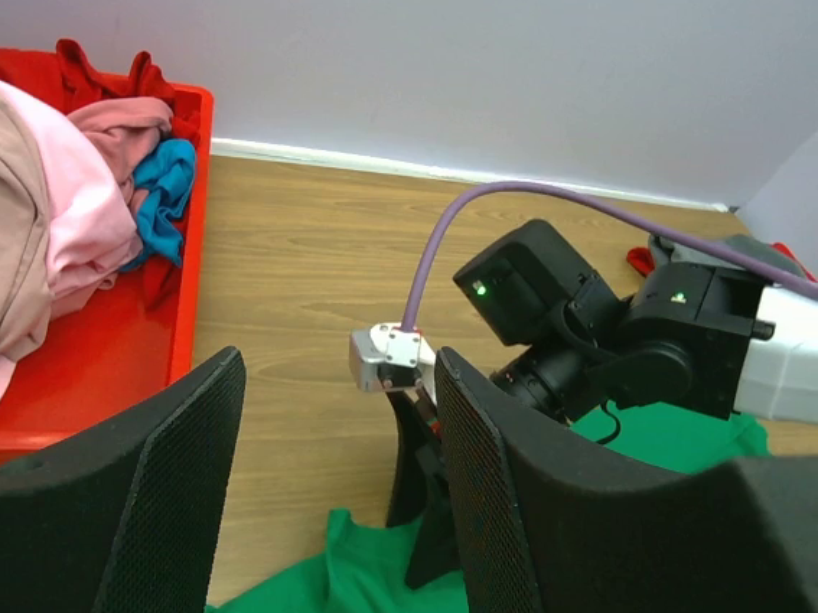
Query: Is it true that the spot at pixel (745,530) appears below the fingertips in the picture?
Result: yes
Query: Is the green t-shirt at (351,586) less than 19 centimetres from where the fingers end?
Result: no
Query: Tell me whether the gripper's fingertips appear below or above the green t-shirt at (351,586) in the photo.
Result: above
